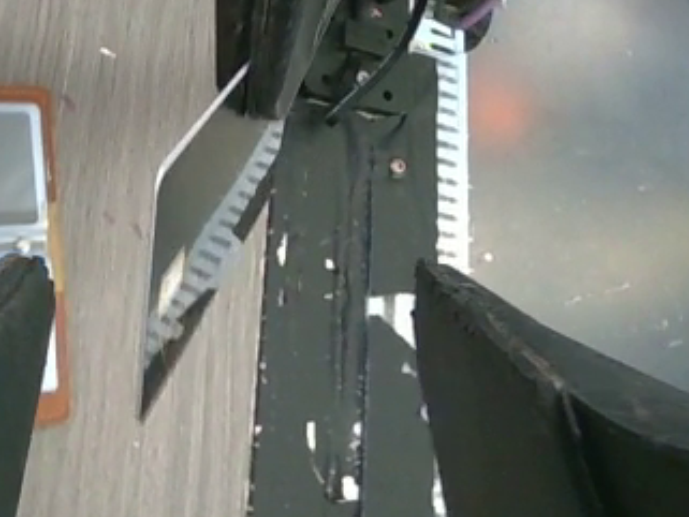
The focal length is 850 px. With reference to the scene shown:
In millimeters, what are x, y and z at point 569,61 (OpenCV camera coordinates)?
(152, -134, 580)

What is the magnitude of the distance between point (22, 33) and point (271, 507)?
0.857 feet

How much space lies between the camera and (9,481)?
0.120m

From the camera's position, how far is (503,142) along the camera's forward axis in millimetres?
538

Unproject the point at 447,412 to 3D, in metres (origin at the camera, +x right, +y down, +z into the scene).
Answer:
(0.014, 0.022, 0.125)

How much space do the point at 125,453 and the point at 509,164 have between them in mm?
292

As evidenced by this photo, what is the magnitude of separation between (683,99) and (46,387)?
491mm

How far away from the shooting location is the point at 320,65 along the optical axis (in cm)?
46.6

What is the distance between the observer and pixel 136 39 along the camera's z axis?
42.3 cm

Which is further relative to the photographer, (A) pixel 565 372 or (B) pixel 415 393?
(B) pixel 415 393

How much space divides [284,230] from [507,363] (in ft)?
1.169

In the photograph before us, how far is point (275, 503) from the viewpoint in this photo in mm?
421

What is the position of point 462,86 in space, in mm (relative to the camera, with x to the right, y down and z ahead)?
(73, -107, 529)

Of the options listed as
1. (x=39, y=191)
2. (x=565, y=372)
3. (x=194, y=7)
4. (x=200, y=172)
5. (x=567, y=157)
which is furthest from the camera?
(x=567, y=157)

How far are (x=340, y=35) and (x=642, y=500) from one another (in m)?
0.431

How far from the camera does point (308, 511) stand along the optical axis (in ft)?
1.407

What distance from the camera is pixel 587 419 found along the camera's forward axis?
79 millimetres

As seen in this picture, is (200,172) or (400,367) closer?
(200,172)

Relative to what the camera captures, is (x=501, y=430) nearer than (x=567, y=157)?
Yes

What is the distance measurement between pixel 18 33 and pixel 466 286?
1.114ft

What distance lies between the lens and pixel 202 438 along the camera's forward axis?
40.7 centimetres

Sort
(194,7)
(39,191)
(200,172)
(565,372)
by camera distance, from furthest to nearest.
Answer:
(194,7), (39,191), (200,172), (565,372)

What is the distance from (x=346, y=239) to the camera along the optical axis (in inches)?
18.32
